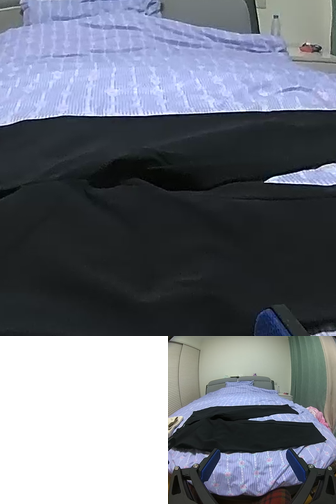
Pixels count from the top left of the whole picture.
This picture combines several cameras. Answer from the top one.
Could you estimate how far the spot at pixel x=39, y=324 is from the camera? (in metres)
Estimated at 0.261 metres.
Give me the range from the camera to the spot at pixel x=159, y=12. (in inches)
Approximately 71.8 inches.
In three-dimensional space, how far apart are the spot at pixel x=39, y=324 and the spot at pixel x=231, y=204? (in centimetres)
Approximately 25.3 centimetres.
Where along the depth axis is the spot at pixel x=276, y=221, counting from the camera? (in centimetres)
Estimated at 41.1 centimetres.
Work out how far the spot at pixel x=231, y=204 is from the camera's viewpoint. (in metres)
0.437 metres or so.
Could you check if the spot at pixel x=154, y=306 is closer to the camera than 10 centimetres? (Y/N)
N
